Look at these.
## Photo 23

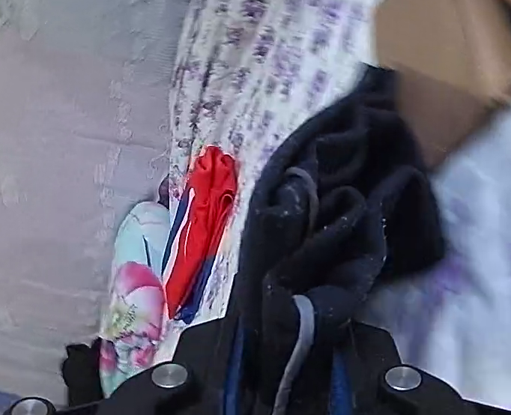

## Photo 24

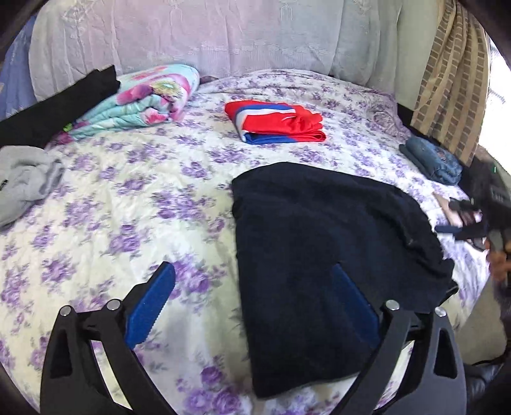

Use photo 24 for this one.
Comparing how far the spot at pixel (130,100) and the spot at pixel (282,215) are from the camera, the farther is the spot at pixel (130,100).
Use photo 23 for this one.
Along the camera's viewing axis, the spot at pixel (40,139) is 1041 millimeters out.
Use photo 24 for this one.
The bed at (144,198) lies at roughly 260 millimeters from the camera.
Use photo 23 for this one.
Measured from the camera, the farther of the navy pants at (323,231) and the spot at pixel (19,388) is the spot at pixel (19,388).
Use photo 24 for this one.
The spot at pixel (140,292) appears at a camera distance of 75 millimeters.
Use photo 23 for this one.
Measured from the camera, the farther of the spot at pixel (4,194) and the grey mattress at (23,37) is the spot at pixel (4,194).
